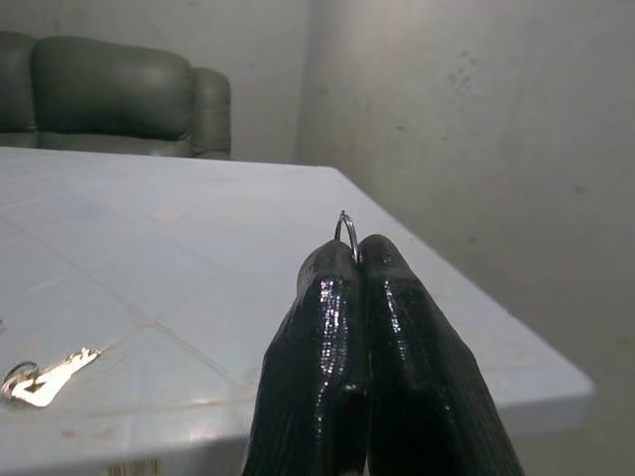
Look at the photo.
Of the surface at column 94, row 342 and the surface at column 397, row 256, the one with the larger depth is the surface at column 94, row 342.
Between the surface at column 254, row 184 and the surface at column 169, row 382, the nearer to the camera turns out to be the surface at column 169, row 382.
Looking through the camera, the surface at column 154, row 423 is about 25 centimetres away.
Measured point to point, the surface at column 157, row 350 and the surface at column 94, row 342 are 5 centimetres apart.
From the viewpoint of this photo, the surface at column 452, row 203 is 90 centimetres away.
